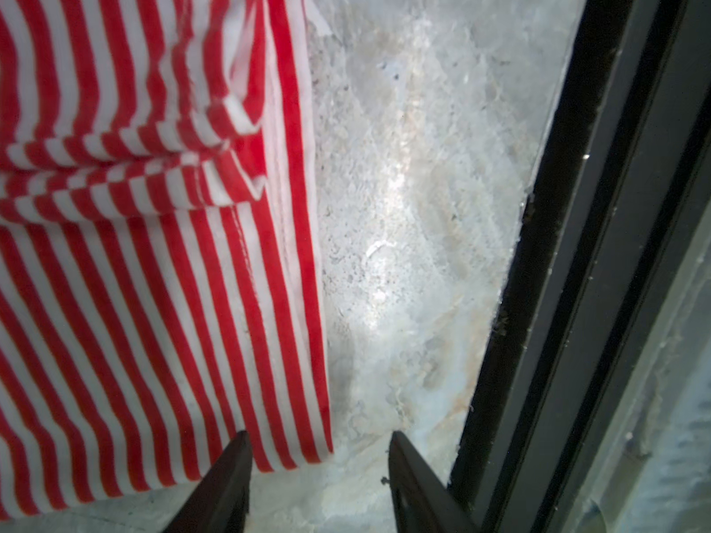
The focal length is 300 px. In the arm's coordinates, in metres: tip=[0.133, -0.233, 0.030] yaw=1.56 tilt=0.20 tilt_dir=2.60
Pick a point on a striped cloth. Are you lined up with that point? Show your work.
Striped cloth: pixel (111, 313)
Going straight down, the gripper lands at: (316, 397)
Error right in the picture ~ -0.068 m
Error up in the picture ~ 0.034 m
Picture right, in the arm's axes = (cos(yaw), sin(yaw)) = (cos(1.56), sin(1.56)) = (0.011, 1.000)
Picture up, in the arm's axes = (-sin(yaw), cos(yaw)) = (-1.000, 0.011)
Move = error right * picture right + error up * picture up = -0.068 * (0.011, 1.000) + 0.034 * (-1.000, 0.011) = (-0.035, -0.068) m
Target = tip + move = (0.133, -0.233) + (-0.035, -0.068) = (0.098, -0.301) m
Length of the move = sqrt((-0.035)**2 + (-0.068)**2) = 0.076 m
Lined up (within 0.02 m)? 0.076 >= 0.02, so no
